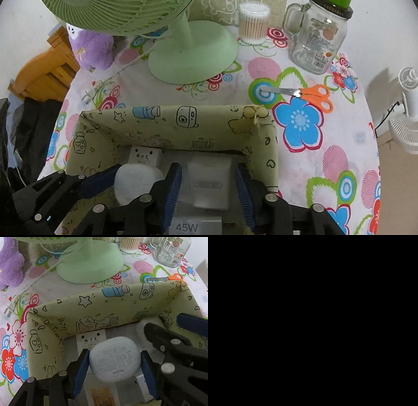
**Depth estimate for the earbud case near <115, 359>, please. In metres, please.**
Approx. 0.102 metres.

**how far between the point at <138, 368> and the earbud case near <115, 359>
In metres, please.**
Approx. 0.025 metres.

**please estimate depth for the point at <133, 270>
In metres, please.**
Approx. 0.252 metres.

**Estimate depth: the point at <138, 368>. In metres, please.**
Approx. 0.100 metres.

